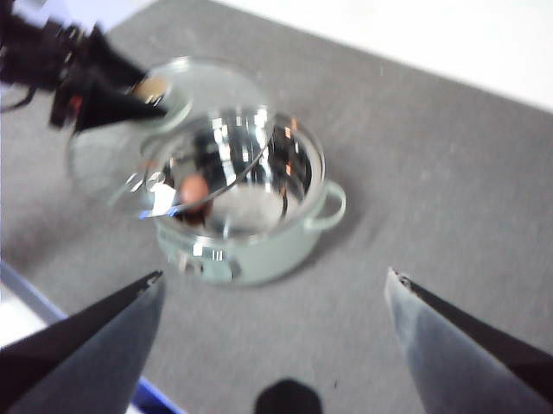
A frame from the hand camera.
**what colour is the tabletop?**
The tabletop is grey.

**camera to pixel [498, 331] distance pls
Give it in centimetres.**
around 9.4 cm

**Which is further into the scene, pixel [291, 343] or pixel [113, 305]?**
pixel [291, 343]

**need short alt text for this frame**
Clear lid held over a pot

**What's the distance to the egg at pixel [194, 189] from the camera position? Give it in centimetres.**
around 53.8 cm

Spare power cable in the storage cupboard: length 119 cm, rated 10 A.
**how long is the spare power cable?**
The spare power cable is 119 cm long.

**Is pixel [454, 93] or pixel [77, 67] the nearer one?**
pixel [77, 67]

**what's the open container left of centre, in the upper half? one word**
Pot

